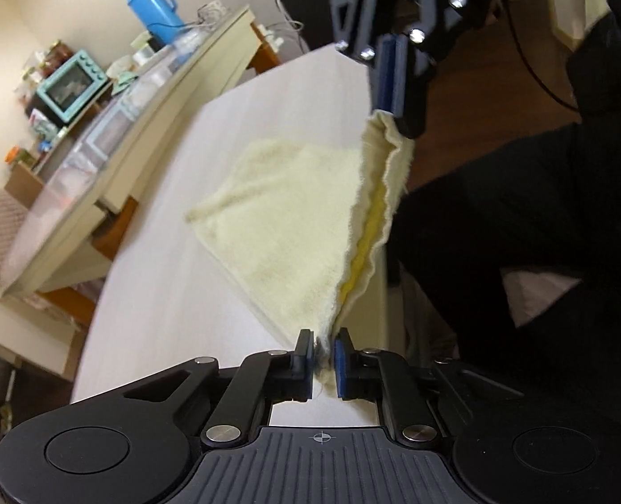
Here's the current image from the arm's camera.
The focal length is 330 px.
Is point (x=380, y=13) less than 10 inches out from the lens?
Yes
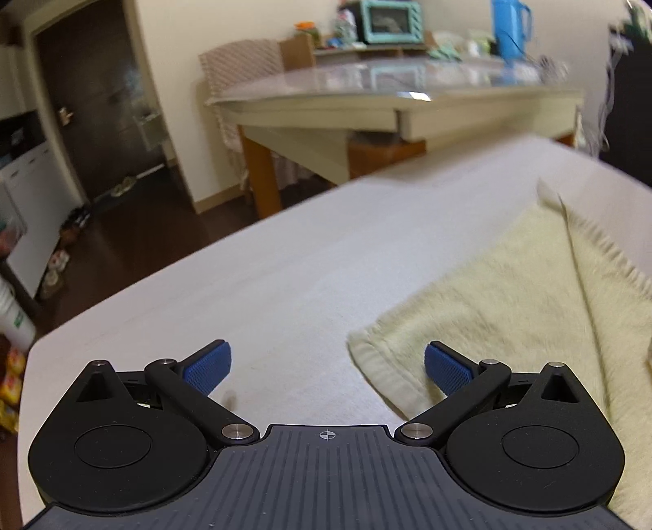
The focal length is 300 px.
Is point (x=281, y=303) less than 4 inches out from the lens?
No
